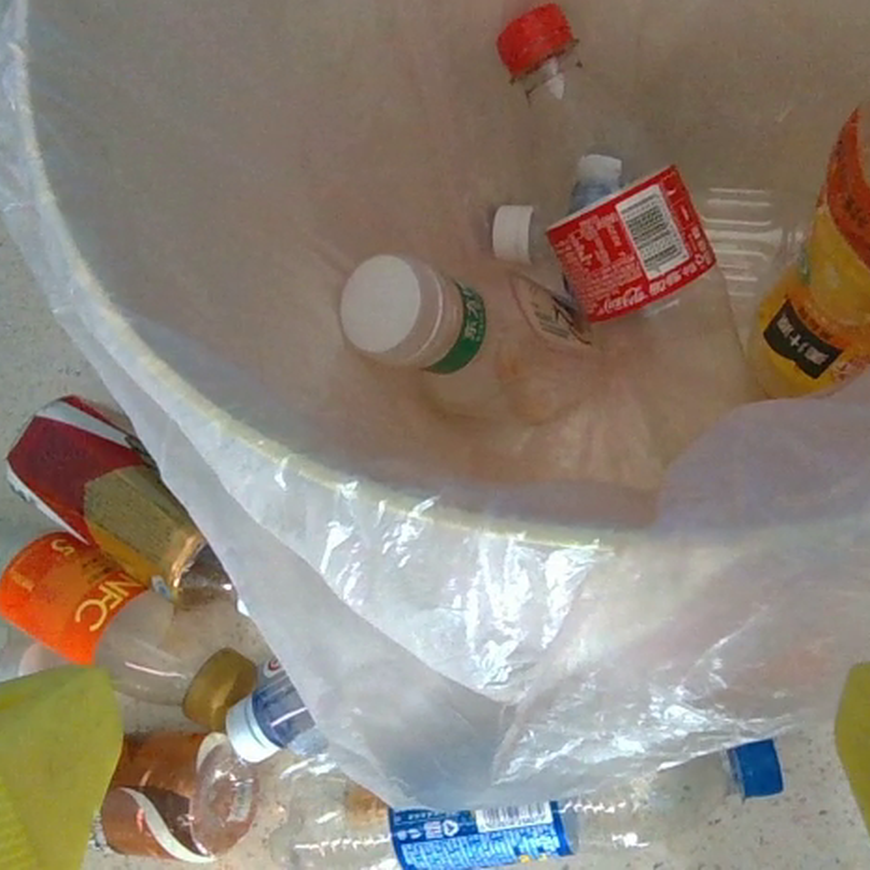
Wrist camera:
<question>If we keep only the pixel columns to the right of the white-capped bottle at pixel <505, 351>'s center, is the blue-capped bottle at pixel <338, 827>'s center kept?</question>
<answer>no</answer>
<question>Suppose someone rolled the blue-capped bottle at pixel <338, 827> directly at the white-capped bottle at pixel <505, 351>. Would it head toward the left or right of the photo?</question>
<answer>right</answer>
